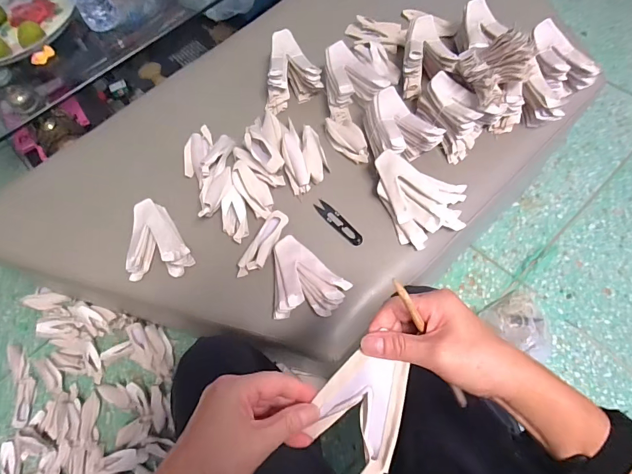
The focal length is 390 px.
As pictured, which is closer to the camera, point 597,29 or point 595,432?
point 595,432

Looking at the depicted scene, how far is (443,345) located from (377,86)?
506mm

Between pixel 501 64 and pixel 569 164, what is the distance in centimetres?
63.3

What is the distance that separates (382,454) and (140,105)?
0.778m

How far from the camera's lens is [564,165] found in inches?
41.76

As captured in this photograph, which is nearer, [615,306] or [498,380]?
[498,380]

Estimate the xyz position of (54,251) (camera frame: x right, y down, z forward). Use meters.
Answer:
(-0.491, 0.028, 0.735)

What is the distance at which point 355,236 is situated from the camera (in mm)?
604

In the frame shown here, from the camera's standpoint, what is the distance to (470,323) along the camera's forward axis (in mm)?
284

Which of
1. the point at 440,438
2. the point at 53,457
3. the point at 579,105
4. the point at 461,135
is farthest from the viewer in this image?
the point at 53,457

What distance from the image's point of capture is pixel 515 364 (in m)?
0.276

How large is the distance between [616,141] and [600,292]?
0.466m

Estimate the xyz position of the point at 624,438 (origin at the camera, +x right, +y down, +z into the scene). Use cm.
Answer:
(20.6, 13.5, 26.1)

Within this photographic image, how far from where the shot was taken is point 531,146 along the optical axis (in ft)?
2.227

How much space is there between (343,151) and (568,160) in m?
0.758

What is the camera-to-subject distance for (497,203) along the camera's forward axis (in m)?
1.000

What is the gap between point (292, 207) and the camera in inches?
24.77

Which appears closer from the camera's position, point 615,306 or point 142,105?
point 142,105

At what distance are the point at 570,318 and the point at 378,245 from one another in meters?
0.593

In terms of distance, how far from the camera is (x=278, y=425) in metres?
0.287

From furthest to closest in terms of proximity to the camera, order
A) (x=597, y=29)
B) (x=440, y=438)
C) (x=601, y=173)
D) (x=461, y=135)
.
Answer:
(x=597, y=29) → (x=601, y=173) → (x=461, y=135) → (x=440, y=438)

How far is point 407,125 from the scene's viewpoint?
617 mm

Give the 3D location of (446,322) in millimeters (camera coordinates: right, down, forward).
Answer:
(96, 63, 289)
